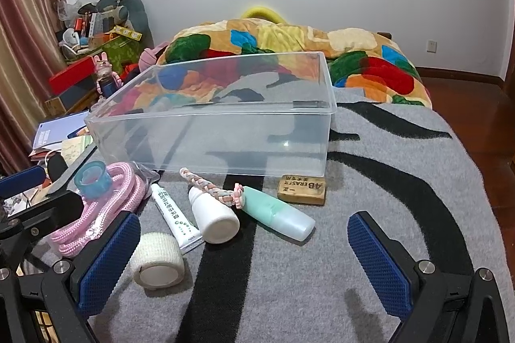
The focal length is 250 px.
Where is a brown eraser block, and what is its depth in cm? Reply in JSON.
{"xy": [302, 190], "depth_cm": 19.8}
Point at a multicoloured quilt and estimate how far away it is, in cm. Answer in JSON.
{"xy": [368, 55], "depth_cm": 65.0}
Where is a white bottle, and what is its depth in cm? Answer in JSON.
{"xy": [213, 214], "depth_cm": 17.0}
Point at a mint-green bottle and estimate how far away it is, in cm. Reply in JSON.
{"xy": [279, 214], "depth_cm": 17.8}
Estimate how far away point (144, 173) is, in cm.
24.2
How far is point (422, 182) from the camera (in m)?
0.18
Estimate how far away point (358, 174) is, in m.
0.21
